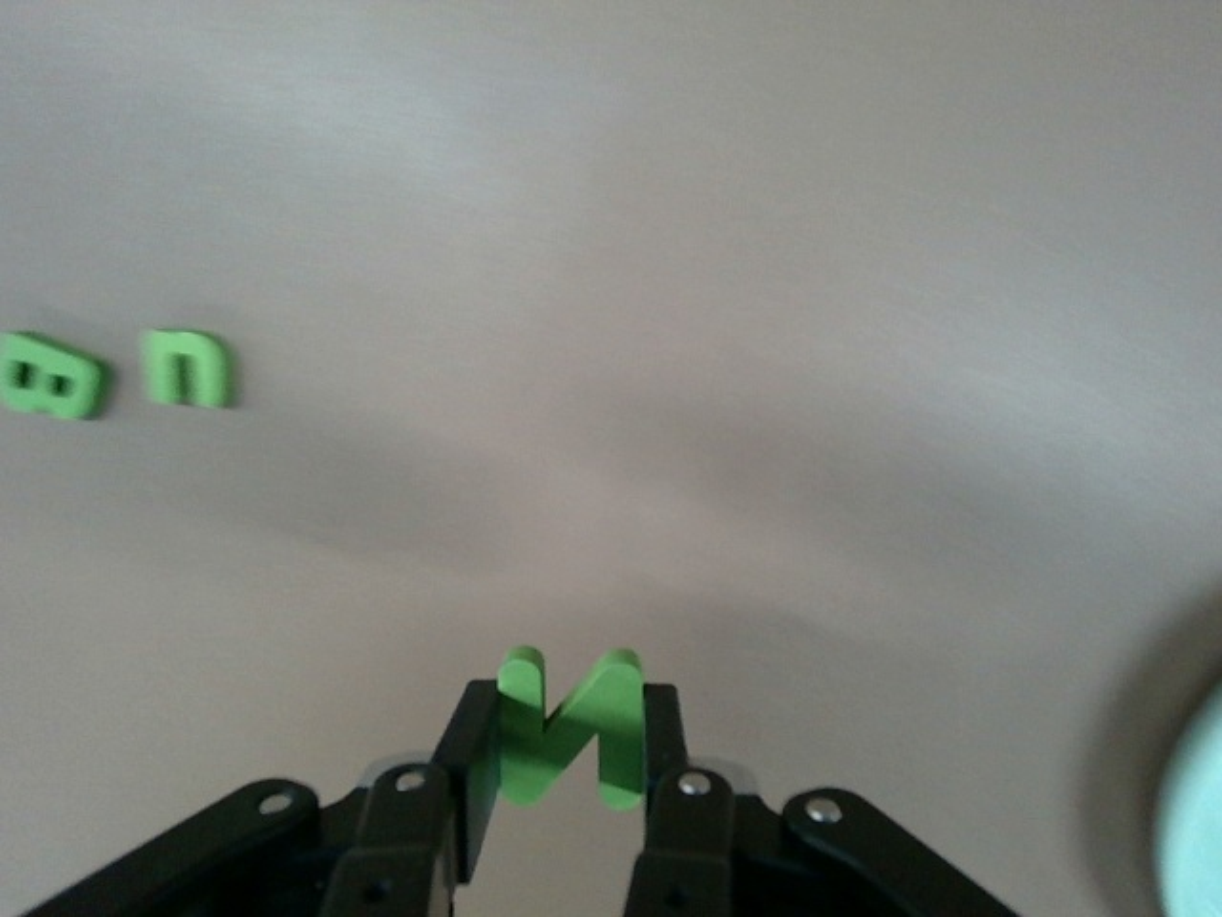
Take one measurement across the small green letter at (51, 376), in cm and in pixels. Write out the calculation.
Actual size ≈ 2.4 cm
Edges: (46, 413), (57, 341)
Apparent size = √((57 − 46)² + (413 − 341)²) = 73 px
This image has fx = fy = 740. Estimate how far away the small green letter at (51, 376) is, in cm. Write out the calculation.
Depth = focal length × actual size / apparent size = 740 × 2.4 / 73 = 24.3 cm
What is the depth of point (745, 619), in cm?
26.1
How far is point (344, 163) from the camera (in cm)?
22.7
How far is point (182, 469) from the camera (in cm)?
25.2
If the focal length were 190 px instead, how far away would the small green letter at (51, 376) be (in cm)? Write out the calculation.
Depth = focal length × actual size / apparent size = 190 × 2.4 / 73 = 6.2 cm
